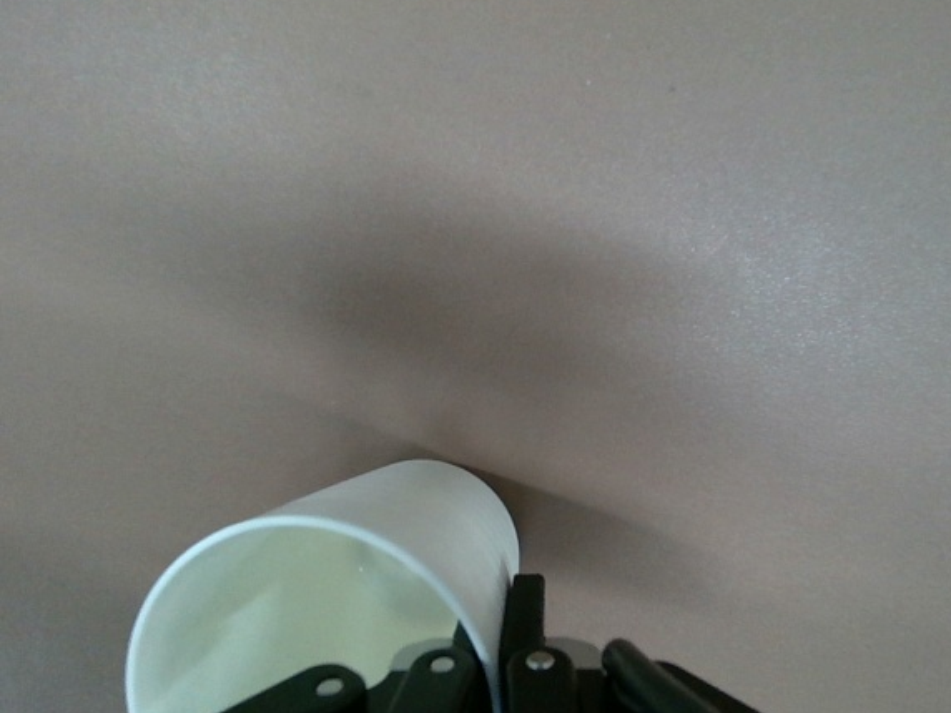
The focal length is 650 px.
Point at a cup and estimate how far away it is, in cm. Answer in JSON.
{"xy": [368, 569], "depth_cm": 19.9}
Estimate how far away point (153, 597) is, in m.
0.13
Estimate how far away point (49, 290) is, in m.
0.20
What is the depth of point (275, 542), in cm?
16.9
